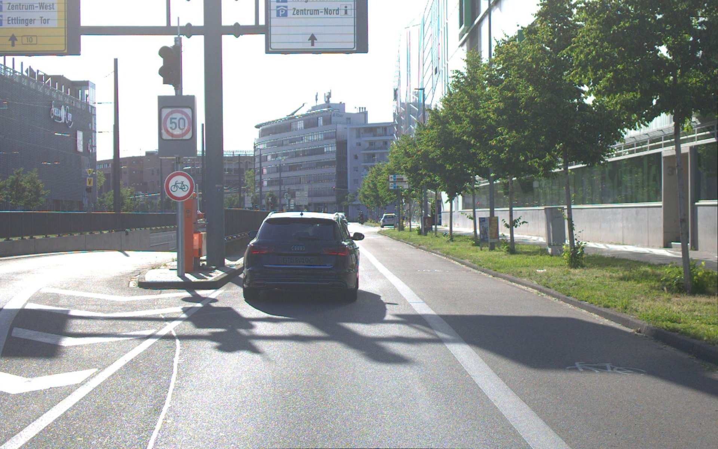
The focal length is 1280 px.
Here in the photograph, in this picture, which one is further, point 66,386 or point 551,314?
point 551,314

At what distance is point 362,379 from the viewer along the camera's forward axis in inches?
453

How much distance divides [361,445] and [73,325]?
8379 millimetres

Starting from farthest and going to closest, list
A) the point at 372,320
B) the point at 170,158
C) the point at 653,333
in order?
the point at 170,158
the point at 372,320
the point at 653,333

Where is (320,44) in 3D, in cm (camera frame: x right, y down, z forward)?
(-88, -430, 3161)

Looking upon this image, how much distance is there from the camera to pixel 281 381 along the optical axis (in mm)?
11188

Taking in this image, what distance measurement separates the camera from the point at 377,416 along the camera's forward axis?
374 inches

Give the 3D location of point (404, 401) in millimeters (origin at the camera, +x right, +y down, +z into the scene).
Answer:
(383, 1448, 10285)

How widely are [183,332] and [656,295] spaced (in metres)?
8.30

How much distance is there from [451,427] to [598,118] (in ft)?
69.2

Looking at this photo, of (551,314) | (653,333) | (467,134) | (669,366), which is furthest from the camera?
(467,134)

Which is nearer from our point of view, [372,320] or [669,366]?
[669,366]

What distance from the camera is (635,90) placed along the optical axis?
66.2 ft

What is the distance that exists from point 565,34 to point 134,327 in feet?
53.7

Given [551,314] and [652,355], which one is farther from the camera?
[551,314]

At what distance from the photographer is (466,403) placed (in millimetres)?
10293

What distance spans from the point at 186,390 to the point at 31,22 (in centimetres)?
2263

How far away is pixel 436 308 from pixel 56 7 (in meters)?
16.2

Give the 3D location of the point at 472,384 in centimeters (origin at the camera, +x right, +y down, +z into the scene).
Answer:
(104, 146, 1144)

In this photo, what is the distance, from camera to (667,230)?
41887 millimetres

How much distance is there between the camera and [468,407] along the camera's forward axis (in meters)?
9.92

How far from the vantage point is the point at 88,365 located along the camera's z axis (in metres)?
12.1

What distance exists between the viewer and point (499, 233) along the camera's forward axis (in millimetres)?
44872
